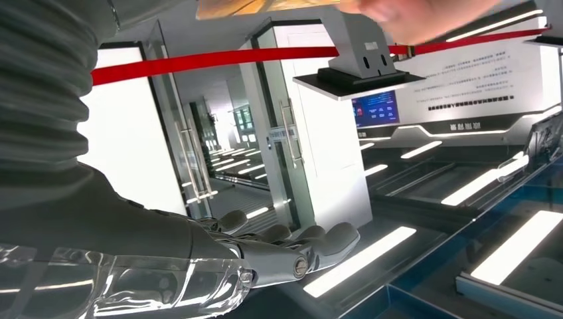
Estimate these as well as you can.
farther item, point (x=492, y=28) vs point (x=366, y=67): point (x=492, y=28)
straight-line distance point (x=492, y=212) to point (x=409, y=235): 0.95 m
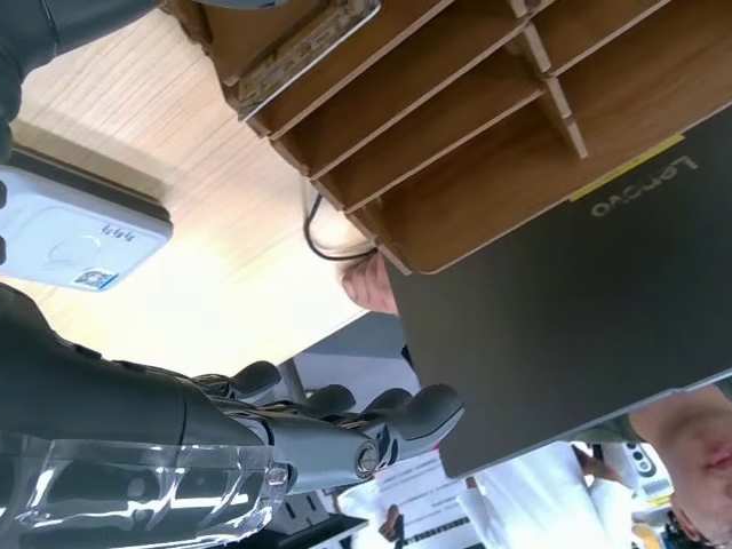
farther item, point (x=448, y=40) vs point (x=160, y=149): point (x=160, y=149)
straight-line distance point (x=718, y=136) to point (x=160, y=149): 0.29 m
